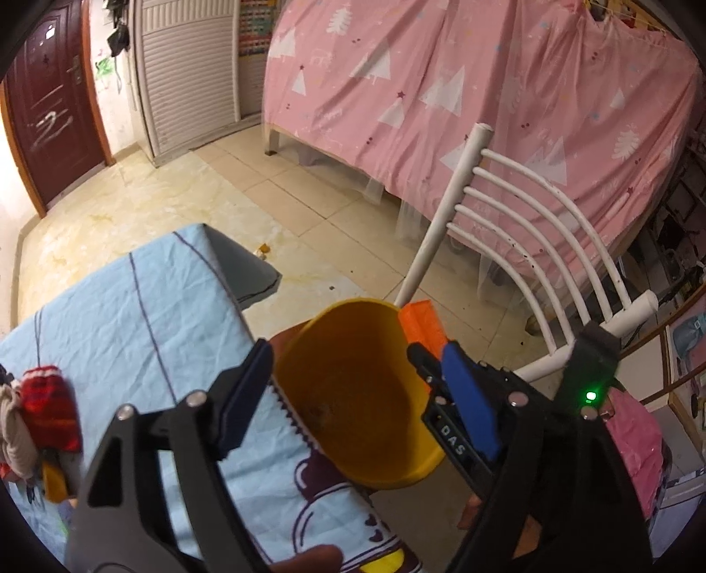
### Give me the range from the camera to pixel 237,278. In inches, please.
13.8in.

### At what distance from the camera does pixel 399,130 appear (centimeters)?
105.6cm.

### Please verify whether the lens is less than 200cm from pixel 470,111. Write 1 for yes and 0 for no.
1

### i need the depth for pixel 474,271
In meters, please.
1.271m.

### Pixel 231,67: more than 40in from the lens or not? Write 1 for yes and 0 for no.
1

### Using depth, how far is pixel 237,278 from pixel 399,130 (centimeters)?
102.2cm.

